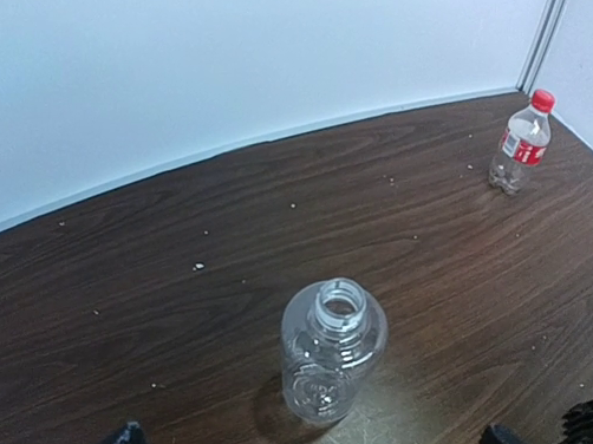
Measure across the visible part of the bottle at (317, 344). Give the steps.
Real size ≈ 6.2 cm
Edge pixels: (282, 324), (369, 373)
Size in the image = sqrt((369 - 282)^2 + (373 - 324)^2) = 100 px
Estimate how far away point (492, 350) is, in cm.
37.9
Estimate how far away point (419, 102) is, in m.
0.67
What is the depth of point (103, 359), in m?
0.35
